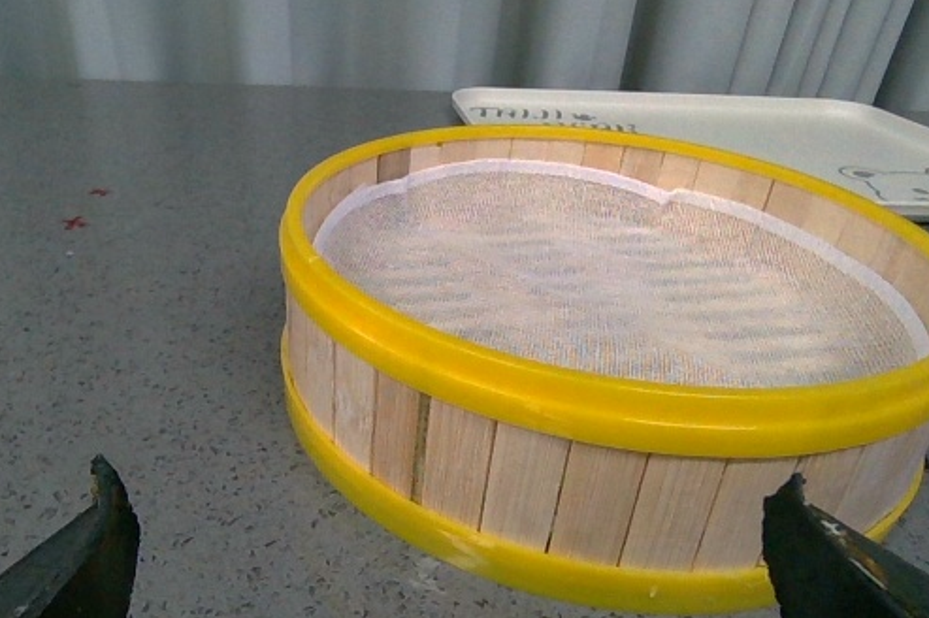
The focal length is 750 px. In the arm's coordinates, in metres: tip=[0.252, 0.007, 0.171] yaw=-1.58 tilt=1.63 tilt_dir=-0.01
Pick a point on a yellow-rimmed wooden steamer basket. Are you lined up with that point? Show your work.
Yellow-rimmed wooden steamer basket: at (600, 490)
Spot straight below the gripper: below the image
Gap right in the image ≈ 0.045 m
Gap up in the image ≈ 0.064 m
Image right, in the arm's axes = (cos(yaw), sin(yaw)) = (cos(-1.58), sin(-1.58)) = (-0.009, -1.000)
Image up, in the arm's axes = (-sin(yaw), cos(yaw)) = (1.000, -0.009)
Move = gap right × image right + gap up × image up = 0.045 × (-0.009, -1.000) + 0.064 × (1.000, -0.009) = (0.064, -0.046) m
Target = tip + move = (0.252, 0.007) + (0.064, -0.046) = (0.316, -0.039) m
Distance to move = √(0.064² + (-0.046)²) = 0.079 m
Lined up (within 0.02 m)? 0.079 ≥ 0.02, so no
